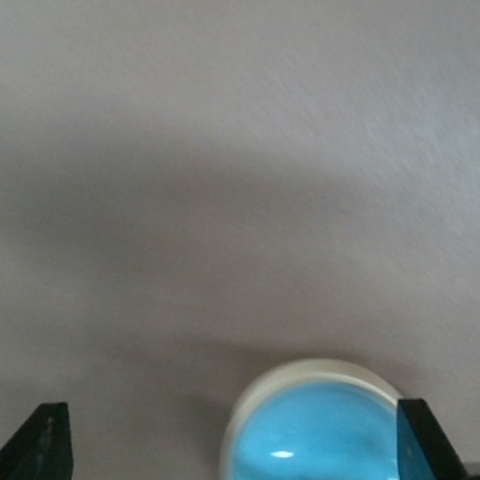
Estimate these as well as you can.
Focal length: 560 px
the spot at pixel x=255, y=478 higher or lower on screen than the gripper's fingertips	lower
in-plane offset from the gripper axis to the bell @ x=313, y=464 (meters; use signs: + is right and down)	+0.022, +0.008
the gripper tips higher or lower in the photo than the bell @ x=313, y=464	higher
